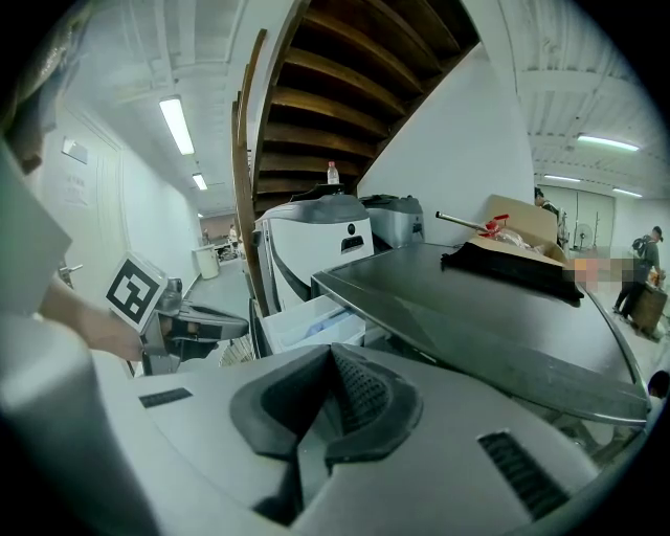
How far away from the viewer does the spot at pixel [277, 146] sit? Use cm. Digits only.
103

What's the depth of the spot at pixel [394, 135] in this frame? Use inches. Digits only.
48

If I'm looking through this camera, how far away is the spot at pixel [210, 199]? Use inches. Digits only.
150

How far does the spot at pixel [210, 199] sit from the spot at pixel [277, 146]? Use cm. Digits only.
440

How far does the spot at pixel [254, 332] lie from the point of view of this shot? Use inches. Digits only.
8

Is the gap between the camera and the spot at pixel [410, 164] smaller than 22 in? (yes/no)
No

